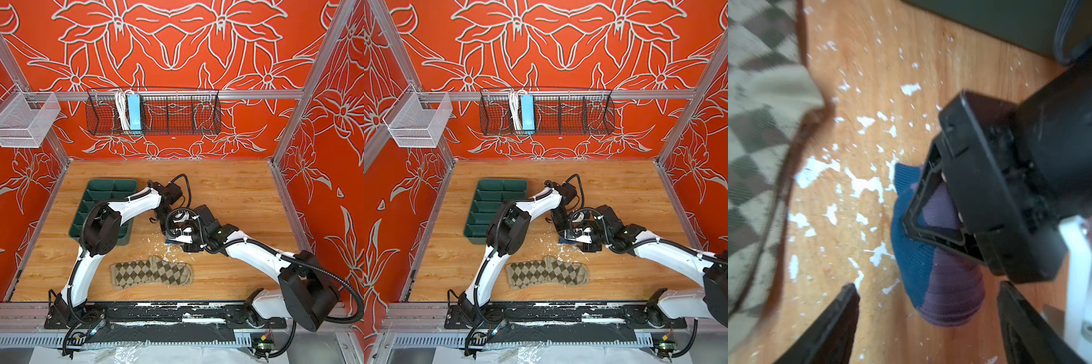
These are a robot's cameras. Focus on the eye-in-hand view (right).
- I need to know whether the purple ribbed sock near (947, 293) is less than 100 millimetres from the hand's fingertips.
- Yep.
